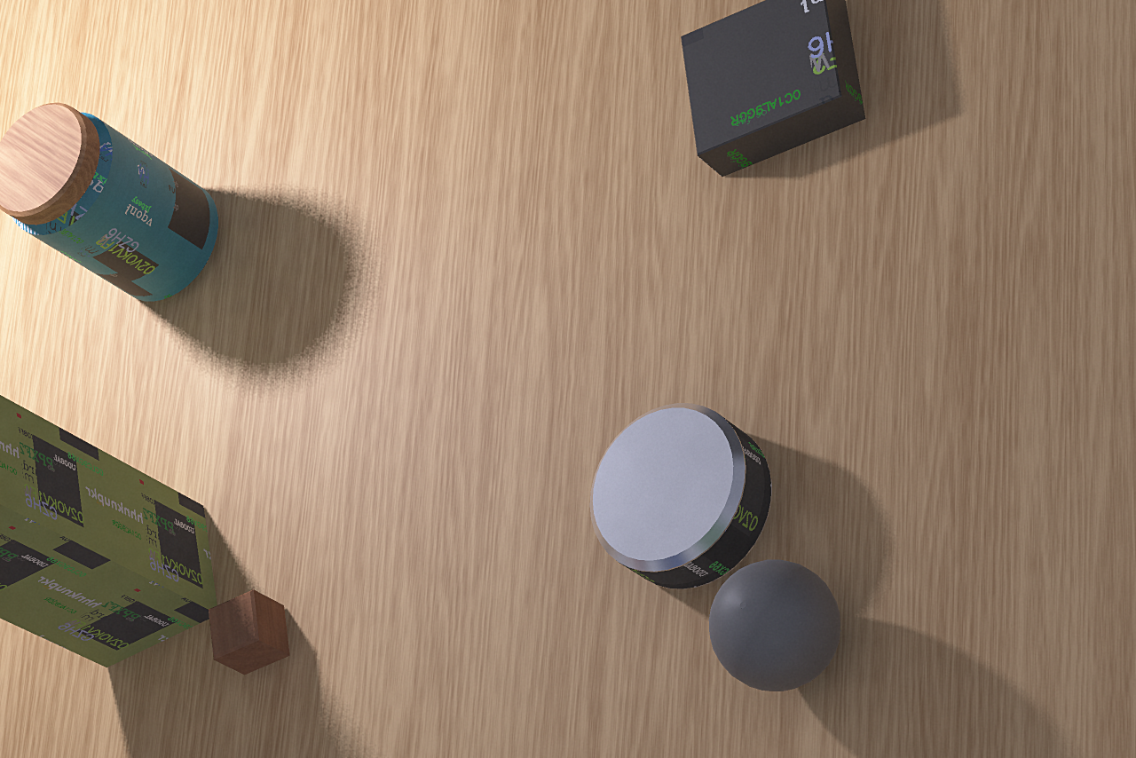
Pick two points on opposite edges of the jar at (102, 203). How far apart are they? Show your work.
Real size ~ 7.1 cm
Edge pixels: (69, 257), (138, 145)
Size in the image = sqrt((138 - 69)**2 + (257 - 145)**2) = 132 px
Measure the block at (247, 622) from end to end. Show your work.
Real size ~ 4.1 cm
Edge pixels: (244, 594), (253, 670)
Size in the image = sqrt((253 - 244)**2 + (670 - 594)**2) = 77 px
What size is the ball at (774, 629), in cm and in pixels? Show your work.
Real size ~ 5.9 cm
Edge pixels: (774, 559), (774, 690)
Size in the image = 690 - 559 = 131 px
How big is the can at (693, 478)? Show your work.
Real size ~ 8.4 cm
Edge pixels: (628, 568), (733, 425)
Size in the image = sqrt((733 - 628)**2 + (568 - 425)**2) = 177 px
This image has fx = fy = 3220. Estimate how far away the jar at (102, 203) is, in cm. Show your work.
Depth = focal length * real size / size in the image = 3220 * 7.1 / 132 = 173.2 cm
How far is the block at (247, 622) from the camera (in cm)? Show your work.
Depth = focal length * real size / size in the image = 3220 * 4.1 / 77 = 171.5 cm
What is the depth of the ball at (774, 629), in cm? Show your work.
Depth = focal length * real size / size in the image = 3220 * 5.9 / 131 = 145.0 cm
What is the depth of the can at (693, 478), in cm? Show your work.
Depth = focal length * real size / size in the image = 3220 * 8.4 / 177 = 152.8 cm
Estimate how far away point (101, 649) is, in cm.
169.7
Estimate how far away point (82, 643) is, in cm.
168.7
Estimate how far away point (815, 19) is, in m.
1.588
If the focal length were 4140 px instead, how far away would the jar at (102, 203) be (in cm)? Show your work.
Depth = focal length * real size / size in the image = 4140 * 7.1 / 132 = 222.7 cm
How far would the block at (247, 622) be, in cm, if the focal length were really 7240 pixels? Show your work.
Depth = focal length * real size / size in the image = 7240 * 4.1 / 77 = 385.5 cm
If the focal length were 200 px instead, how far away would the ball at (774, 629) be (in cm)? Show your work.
Depth = focal length * real size / size in the image = 200 * 5.9 / 131 = 9.0 cm
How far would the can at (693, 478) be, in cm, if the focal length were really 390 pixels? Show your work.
Depth = focal length * real size / size in the image = 390 * 8.4 / 177 = 18.5 cm
